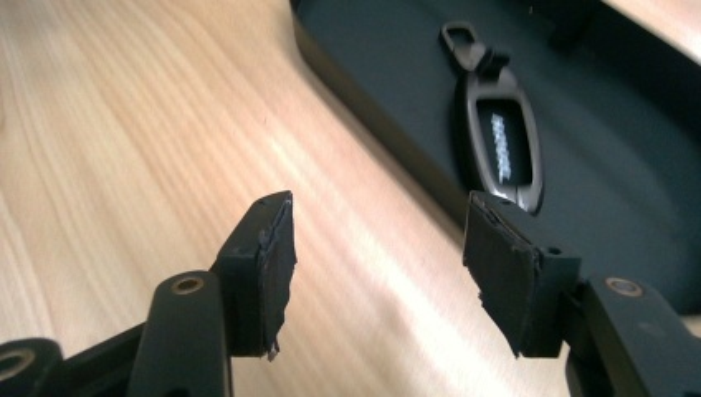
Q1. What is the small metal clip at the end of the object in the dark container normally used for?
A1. It is normally used to hook the object onto something, such as a key ring or a loop.

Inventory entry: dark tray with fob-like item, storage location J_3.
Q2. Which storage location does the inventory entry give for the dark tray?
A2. The inventory entry gives its storage location as J_3.

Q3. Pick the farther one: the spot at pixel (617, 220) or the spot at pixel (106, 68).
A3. spot at pixel (106, 68)

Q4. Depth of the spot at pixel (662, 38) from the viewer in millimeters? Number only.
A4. 194

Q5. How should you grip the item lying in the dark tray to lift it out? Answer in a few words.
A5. Gently, across its narrow sides.

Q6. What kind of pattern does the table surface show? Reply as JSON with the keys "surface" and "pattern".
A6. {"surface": "table", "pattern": "wood grain"}

